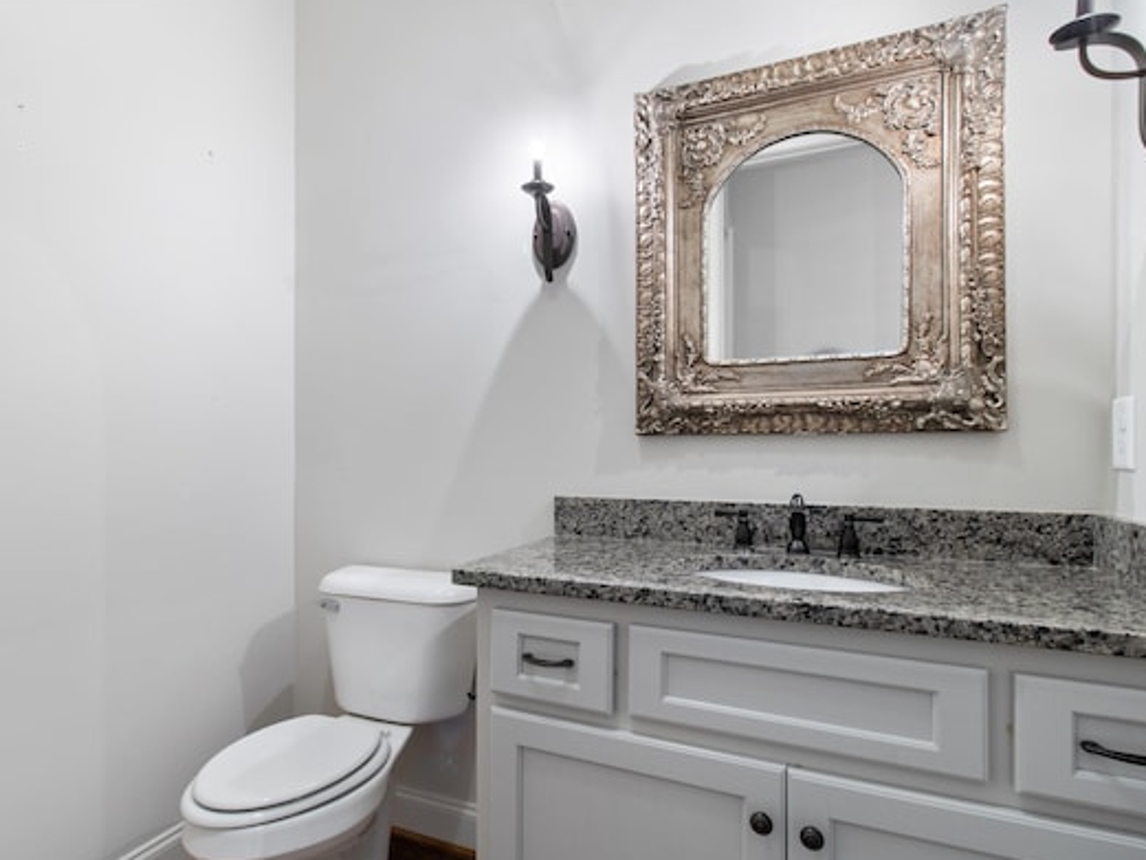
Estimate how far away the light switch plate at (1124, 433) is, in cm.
113.7
